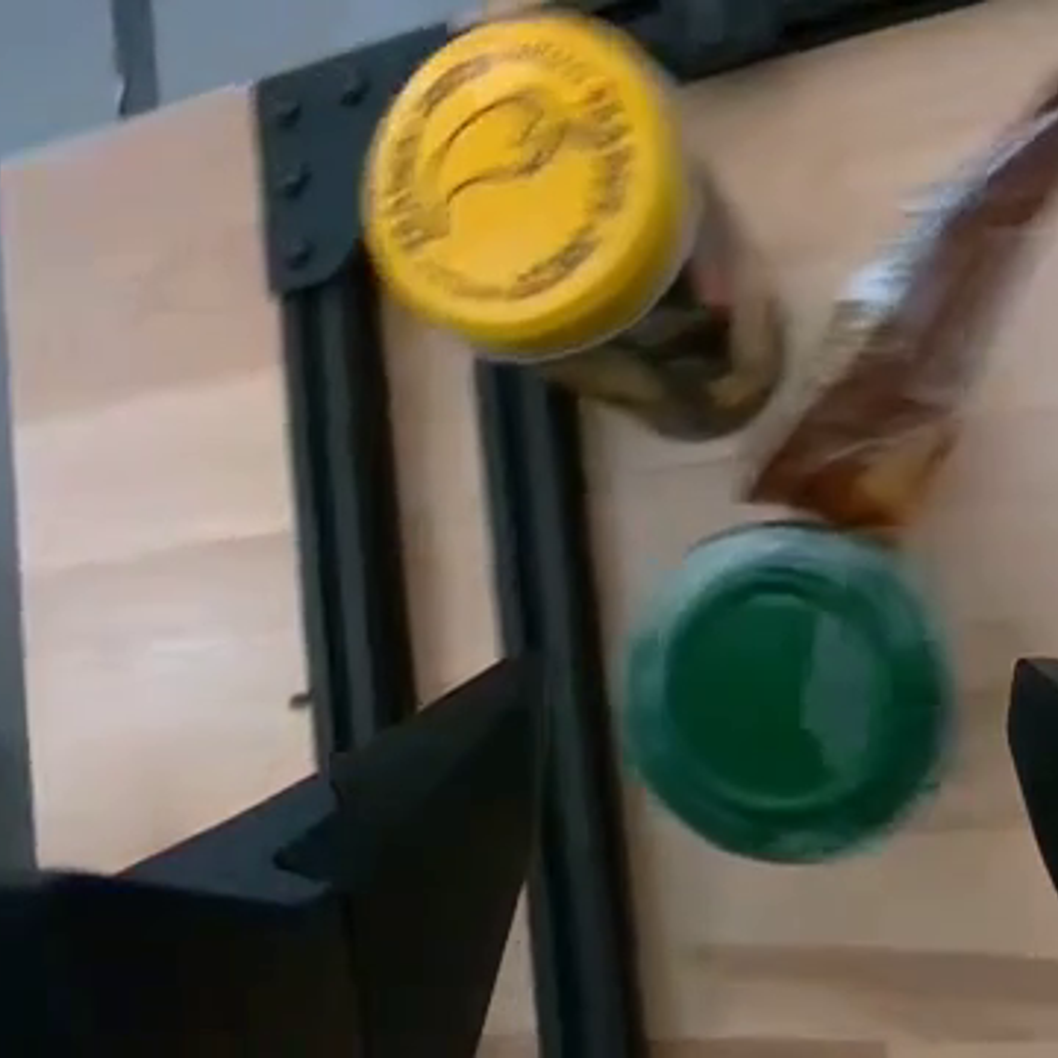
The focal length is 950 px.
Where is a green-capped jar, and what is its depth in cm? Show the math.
Location: (780, 686)
Endpoints: (787, 521), (787, 862)
Apparent size = 862 - 521 = 341 px
Actual size ≈ 4.5 cm
Depth = focal length · actual size / apparent size = 950 · 4.5 / 341 = 12.5 cm
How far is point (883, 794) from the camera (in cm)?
12.0
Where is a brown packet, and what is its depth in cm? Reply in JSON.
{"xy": [936, 295], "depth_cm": 12.7}
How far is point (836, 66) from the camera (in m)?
0.234
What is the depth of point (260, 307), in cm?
28.1
